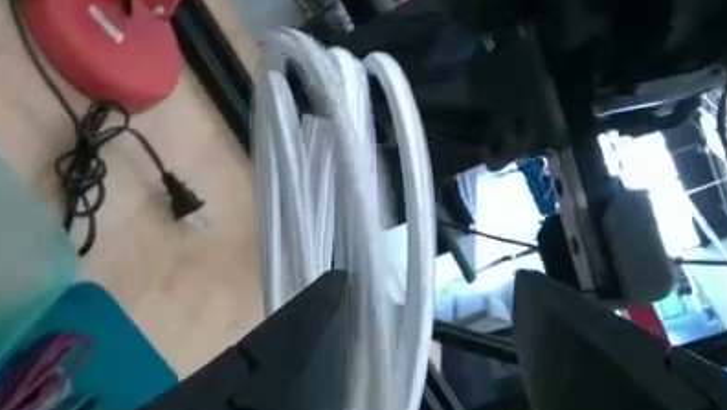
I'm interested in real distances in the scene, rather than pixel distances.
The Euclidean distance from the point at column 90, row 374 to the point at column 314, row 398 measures 31.7 cm.
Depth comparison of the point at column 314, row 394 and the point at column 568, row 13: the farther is the point at column 568, row 13.
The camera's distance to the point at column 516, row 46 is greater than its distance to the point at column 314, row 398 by 10.3 cm.
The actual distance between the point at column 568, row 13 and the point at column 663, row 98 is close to 4.8 cm.
